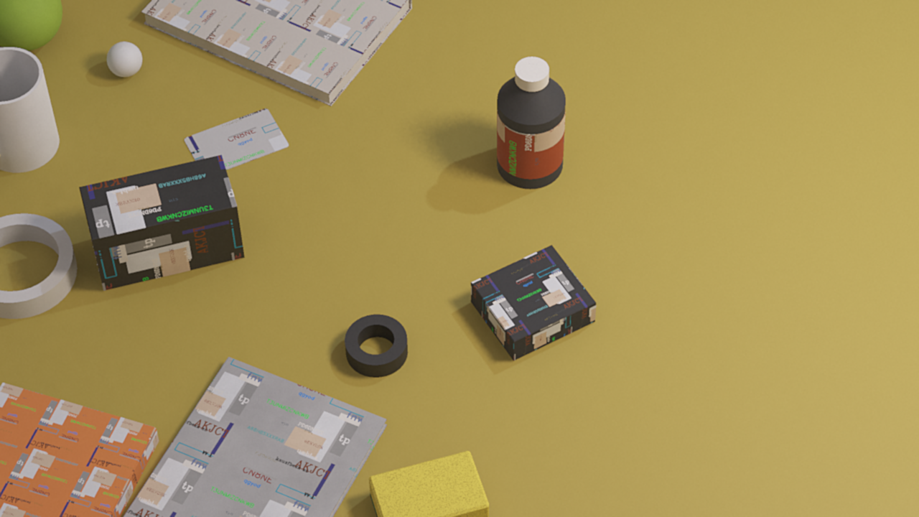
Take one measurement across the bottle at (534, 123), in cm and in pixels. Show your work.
True size ≈ 6.1 cm
Edge pixels: (497, 123), (564, 123)
Size in the image = 564 - 497 = 67 px
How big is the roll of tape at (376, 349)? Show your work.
True size ≈ 5.7 cm
Edge pixels: (376, 314), (376, 377)
Size in the image = 377 - 314 = 63 px
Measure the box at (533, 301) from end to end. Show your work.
True size ≈ 9.0 cm
Edge pixels: (486, 324), (578, 280)
Size in the image = √((578 - 486)² + (324 - 280)²) = 102 px
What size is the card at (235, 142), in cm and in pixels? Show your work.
True size ≈ 8.6 cm
Edge pixels: (194, 158), (278, 127)
Size in the image = √((278 - 194)² + (158 - 127)²) = 90 px
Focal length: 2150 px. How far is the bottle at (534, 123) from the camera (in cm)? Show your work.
Distance from the camera = focal length × true size / size in the image = 2150 × 6.1 / 67 = 195.7 cm
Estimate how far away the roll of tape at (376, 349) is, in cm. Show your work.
Distance from the camera = focal length × true size / size in the image = 2150 × 5.7 / 63 = 194.5 cm
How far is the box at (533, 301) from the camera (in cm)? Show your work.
Distance from the camera = focal length × true size / size in the image = 2150 × 9.0 / 102 = 189.7 cm
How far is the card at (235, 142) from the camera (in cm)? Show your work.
Distance from the camera = focal length × true size / size in the image = 2150 × 8.6 / 90 = 205.4 cm
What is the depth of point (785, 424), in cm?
183.1
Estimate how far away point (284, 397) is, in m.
1.843
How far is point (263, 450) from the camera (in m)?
1.810
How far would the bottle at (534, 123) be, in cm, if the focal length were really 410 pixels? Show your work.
Distance from the camera = focal length × true size / size in the image = 410 × 6.1 / 67 = 37.3 cm
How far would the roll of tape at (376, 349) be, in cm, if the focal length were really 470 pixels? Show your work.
Distance from the camera = focal length × true size / size in the image = 470 × 5.7 / 63 = 42.5 cm
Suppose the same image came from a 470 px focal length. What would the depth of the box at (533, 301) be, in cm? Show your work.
Distance from the camera = focal length × true size / size in the image = 470 × 9.0 / 102 = 41.5 cm
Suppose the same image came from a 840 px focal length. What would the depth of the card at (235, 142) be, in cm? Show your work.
Distance from the camera = focal length × true size / size in the image = 840 × 8.6 / 90 = 80.3 cm
